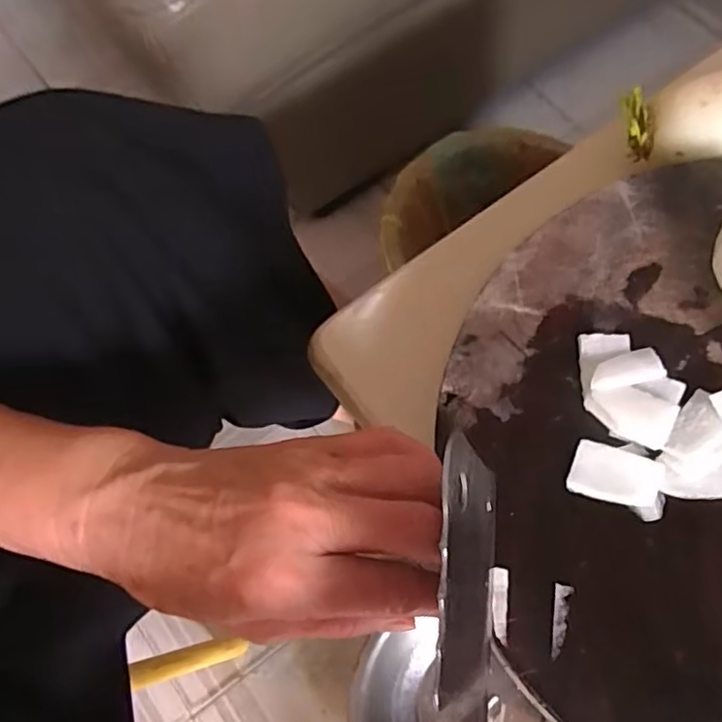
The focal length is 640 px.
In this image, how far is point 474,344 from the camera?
297 mm

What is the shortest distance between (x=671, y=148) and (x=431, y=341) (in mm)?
165

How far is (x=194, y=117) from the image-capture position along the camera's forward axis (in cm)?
38.8

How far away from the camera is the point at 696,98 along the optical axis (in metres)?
0.33

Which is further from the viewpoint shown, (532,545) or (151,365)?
(151,365)

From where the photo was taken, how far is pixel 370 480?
0.22m

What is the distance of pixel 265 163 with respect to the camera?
0.40 m

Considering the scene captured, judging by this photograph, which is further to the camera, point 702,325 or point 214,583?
point 702,325

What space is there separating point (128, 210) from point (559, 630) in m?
0.28

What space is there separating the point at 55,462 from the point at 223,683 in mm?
575

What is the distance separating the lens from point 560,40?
3.378 ft

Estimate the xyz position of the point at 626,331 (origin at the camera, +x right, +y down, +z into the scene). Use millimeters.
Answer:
(124, -13, 285)

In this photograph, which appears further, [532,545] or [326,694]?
[326,694]

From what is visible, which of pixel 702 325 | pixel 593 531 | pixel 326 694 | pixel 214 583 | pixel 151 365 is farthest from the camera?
pixel 326 694

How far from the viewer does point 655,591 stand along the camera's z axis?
0.741 feet

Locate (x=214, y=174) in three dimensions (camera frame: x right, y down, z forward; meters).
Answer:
(-0.070, -0.091, 0.368)

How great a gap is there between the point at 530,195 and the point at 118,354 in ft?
0.78

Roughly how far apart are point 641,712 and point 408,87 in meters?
0.87

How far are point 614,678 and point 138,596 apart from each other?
18.0cm

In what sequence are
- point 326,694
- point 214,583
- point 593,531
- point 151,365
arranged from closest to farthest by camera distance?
point 214,583
point 593,531
point 151,365
point 326,694

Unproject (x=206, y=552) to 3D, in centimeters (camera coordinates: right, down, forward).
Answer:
(-5.0, 6.6, 21.7)

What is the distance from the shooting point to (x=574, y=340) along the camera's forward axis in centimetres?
28.8

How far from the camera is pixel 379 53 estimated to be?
2.881 ft
